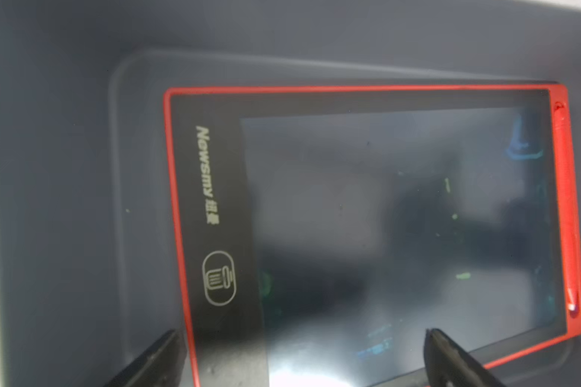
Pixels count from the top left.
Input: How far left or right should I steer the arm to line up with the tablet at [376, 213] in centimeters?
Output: 3.9 cm to the right
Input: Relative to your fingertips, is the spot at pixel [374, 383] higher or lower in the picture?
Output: lower
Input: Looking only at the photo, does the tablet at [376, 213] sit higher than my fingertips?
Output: yes
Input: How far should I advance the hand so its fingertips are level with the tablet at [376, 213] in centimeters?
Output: 5.9 cm
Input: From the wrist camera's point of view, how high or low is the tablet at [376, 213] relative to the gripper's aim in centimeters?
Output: 1.8 cm up
